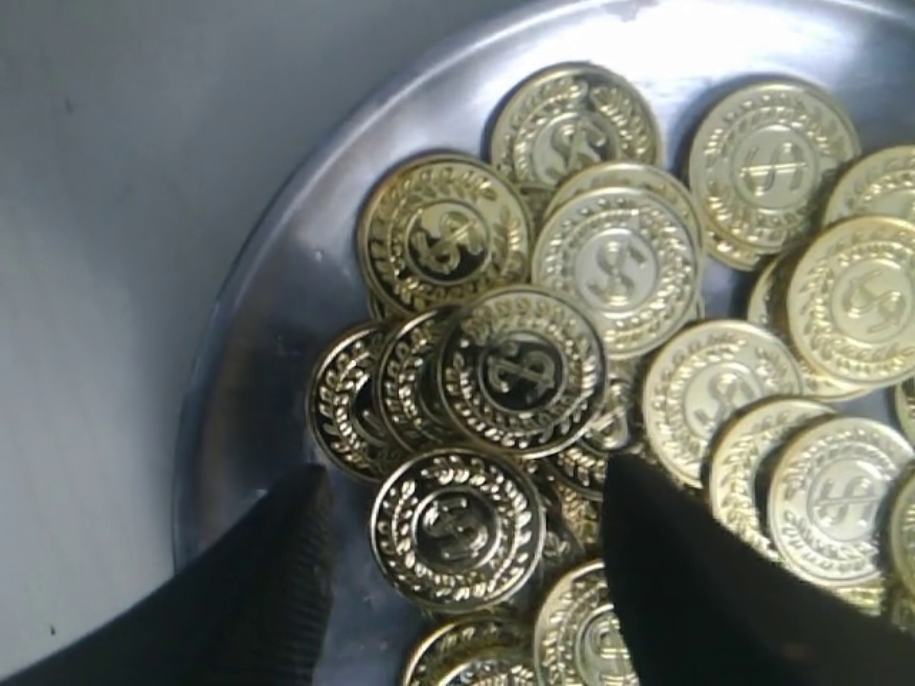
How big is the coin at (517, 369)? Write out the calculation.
Actual span ~ 3.3 cm
Opposite edges: (441, 350), (604, 391)
Apparent span = sqrt((604 - 441)**2 + (391 - 350)**2) = 168 px
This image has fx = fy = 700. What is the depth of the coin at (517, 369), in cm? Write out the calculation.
Distance = focal length * actual span / apparent span = 700 * 3.3 / 168 = 13.8 cm
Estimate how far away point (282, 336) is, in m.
0.14
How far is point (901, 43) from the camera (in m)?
0.14
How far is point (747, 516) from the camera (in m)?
0.14
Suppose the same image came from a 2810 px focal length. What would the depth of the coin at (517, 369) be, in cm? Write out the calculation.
Distance = focal length * actual span / apparent span = 2810 * 3.3 / 168 = 55.2 cm
